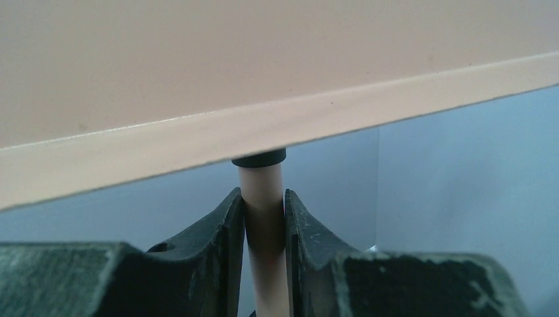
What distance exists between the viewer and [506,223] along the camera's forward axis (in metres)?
0.471

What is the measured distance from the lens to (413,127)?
1.867 ft

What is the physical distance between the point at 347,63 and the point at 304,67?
0.016m

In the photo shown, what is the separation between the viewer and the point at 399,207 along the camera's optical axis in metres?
0.641

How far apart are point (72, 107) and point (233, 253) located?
0.218 ft

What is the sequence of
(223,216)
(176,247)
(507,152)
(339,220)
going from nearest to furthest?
(176,247), (223,216), (507,152), (339,220)

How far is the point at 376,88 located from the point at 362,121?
1.7 cm

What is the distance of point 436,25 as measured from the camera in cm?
10.5

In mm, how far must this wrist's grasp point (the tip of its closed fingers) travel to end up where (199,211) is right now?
316

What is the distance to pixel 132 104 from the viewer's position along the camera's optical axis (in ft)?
0.279

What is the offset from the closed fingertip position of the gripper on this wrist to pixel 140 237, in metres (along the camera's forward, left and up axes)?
(0.245, 0.187, -0.090)

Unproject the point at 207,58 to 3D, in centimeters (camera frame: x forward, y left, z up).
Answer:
(8.9, 2.2, 3.2)

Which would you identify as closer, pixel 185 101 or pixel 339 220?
pixel 185 101

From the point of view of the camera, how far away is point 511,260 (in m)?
0.477

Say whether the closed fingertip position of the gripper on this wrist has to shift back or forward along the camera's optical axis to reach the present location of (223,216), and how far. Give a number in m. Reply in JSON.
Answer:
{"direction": "back", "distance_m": 0.048}

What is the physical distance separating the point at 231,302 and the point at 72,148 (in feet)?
0.223

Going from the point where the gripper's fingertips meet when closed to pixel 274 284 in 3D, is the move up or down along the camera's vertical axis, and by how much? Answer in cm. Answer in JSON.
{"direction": "down", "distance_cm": 4.2}

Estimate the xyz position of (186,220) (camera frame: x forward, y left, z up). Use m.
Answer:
(0.428, 0.139, -0.090)

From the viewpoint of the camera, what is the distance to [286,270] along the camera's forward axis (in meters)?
0.135

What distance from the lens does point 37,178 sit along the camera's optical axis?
0.241ft

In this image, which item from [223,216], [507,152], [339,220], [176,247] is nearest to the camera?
[176,247]

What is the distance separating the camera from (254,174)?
0.118m

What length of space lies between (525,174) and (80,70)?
22.30 inches

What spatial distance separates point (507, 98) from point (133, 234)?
58.7 centimetres

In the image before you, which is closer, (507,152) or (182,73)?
(182,73)

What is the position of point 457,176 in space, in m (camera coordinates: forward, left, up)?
(0.520, -0.330, -0.029)

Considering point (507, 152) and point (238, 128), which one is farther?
point (507, 152)
